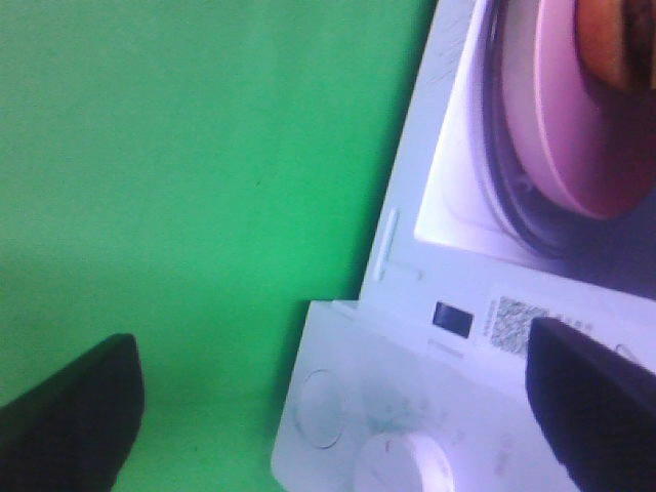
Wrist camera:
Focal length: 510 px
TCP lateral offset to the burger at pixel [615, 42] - right by 16.5 cm
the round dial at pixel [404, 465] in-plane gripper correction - right by 2.8 cm, then down by 7.6 cm
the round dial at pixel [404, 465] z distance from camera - 18.8 cm
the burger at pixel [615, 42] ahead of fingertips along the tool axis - 20.3 cm
